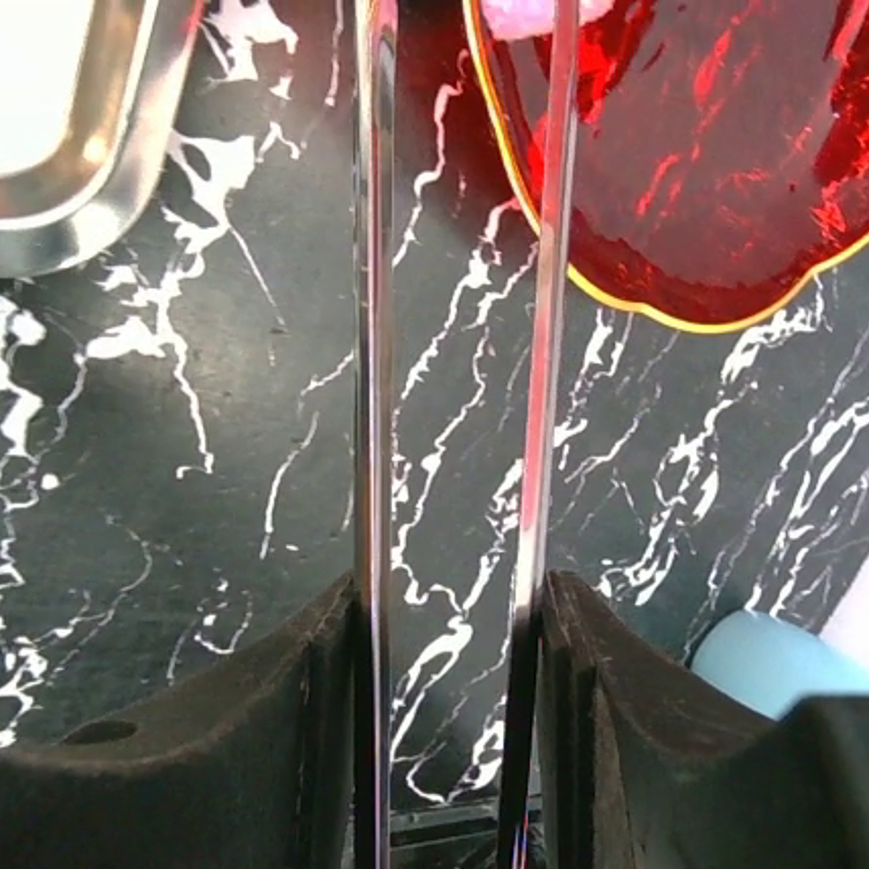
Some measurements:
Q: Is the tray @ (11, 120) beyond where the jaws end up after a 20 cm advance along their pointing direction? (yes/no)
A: No.
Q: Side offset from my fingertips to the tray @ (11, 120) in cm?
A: 9.7 cm left.
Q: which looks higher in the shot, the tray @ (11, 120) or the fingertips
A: The tray @ (11, 120).
